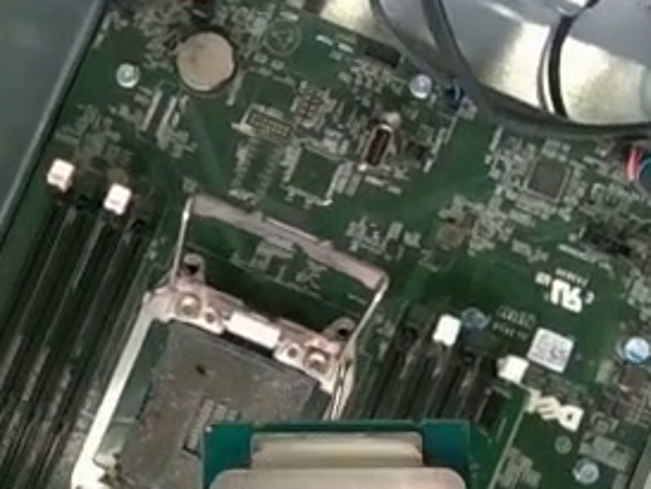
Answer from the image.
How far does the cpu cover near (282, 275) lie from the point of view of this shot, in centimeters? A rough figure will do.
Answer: 32 centimeters
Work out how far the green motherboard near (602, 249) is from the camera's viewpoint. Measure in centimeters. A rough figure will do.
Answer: 32 centimeters
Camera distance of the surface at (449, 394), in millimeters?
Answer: 317 millimeters
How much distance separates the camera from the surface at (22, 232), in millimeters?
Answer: 320 millimeters
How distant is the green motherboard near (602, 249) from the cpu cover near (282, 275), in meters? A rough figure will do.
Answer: 0.11 meters
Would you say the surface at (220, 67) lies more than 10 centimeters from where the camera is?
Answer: yes
